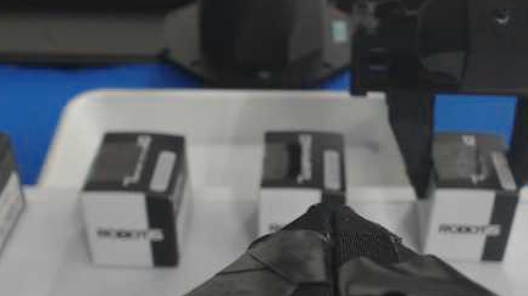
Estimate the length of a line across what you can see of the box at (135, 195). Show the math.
Physical span ~ 7.6 cm
Opposite edges: (135, 133), (135, 266)
Span in the image = 266 - 133 = 133 px
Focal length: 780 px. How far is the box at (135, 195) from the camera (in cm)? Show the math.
Distance from the camera = focal length * physical span / span in the image = 780 * 7.6 / 133 = 44.6 cm
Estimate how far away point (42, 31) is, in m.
0.79
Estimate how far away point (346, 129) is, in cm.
66.6
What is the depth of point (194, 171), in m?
0.62
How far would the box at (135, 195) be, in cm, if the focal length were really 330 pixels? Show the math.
Distance from the camera = focal length * physical span / span in the image = 330 * 7.6 / 133 = 18.9 cm
